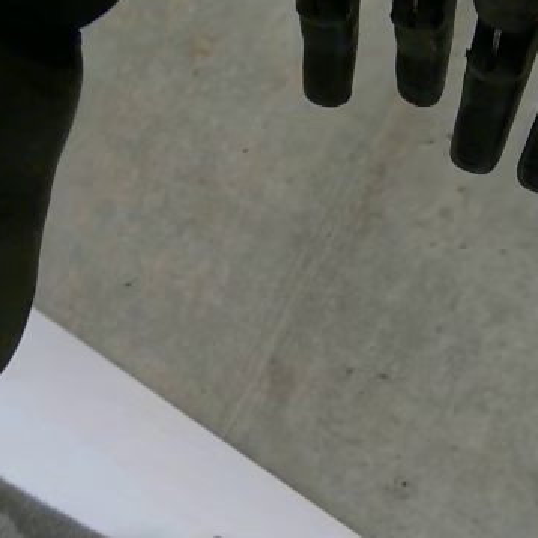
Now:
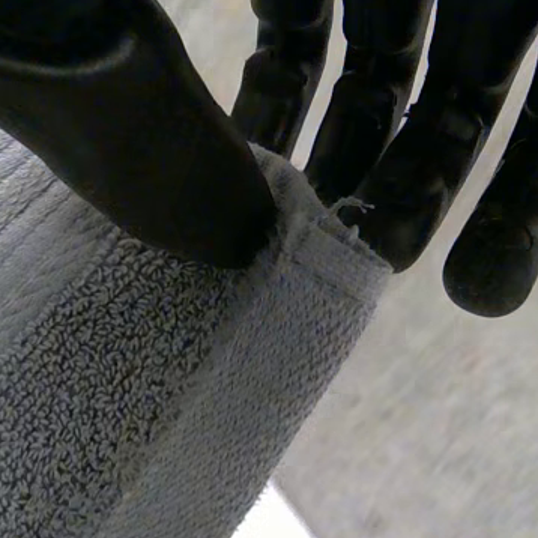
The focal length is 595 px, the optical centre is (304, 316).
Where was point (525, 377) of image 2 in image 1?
[507, 298]
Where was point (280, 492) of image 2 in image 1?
[295, 489]
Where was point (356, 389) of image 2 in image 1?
[346, 361]
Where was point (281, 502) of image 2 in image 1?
[301, 498]
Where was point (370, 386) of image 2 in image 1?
[359, 354]
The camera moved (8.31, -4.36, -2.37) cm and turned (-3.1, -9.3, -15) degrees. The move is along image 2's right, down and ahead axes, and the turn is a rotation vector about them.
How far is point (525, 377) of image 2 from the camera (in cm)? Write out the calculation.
Match in image 1: (507, 298)
Lens distortion: small
Corrected for the turn = (507, 298) rotated by (3.1, 9.3, 15) degrees = (623, 334)
Shift in x = 623 - 525 = 98 px
Pixels from centre = 623 - 304 = 319 px
Depth = (focal length * move right - pixels from centre * move ahead) / shift = (595 * 8.31 - 319 * (-2.37)) / 98 = (4944.45 - (-756.03)) / 98 = 5700.48 / 98 = 58.2 cm
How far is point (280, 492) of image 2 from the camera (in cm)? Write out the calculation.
Match in image 1: (295, 489)
Lens distortion: small
Corrected for the turn = (295, 489) rotated by (3.1, 9.3, 15) degrees = (350, 460)
Shift in x = 350 - 280 = 70 px
Pixels from centre = 350 - 304 = 46 px
Depth = (focal length * move right - pixels from centre * move ahead) / shift = (595 * 8.31 - 46 * (-2.37)) / 70 = (4944.45 - (-109.02)) / 70 = 5053.47 / 70 = 72.2 cm
